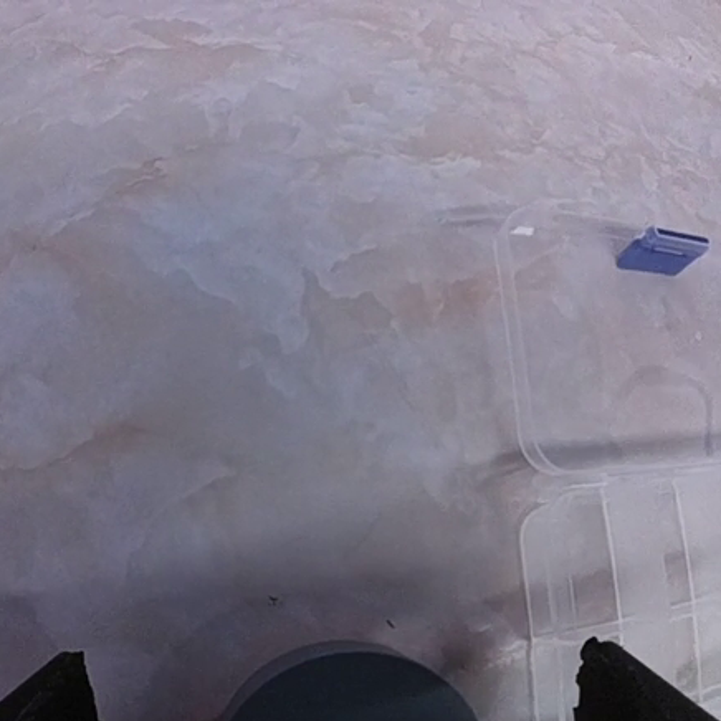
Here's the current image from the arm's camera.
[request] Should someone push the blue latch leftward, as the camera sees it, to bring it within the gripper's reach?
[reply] Yes
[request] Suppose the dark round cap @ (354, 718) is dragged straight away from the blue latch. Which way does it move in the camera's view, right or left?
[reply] Left
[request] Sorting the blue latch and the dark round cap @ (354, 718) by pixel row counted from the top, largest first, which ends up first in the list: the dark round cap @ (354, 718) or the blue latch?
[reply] The dark round cap
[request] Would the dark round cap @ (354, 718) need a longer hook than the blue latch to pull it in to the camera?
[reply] No
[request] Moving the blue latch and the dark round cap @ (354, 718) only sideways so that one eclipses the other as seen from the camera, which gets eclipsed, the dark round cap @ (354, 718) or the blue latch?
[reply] The blue latch
